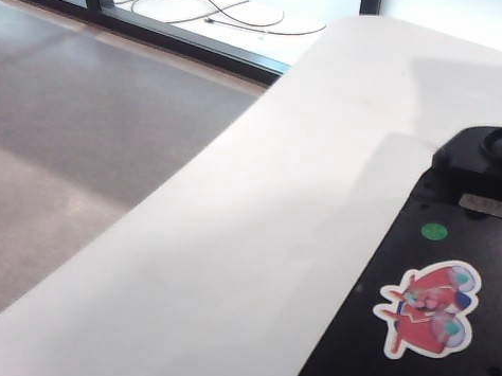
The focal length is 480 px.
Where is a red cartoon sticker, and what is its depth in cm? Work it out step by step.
Pixel: (428, 308)
Opposite edges: (374, 310), (473, 308)
Size in pixels = √((473 - 374)² + (310 - 308)²) = 99 px
Real size ≈ 3.3 cm
Distance = focal length × real size / size in pixels = 480 × 3.3 / 99 = 16.0 cm
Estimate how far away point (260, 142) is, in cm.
28.0
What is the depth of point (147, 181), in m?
1.268
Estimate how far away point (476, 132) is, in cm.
23.1
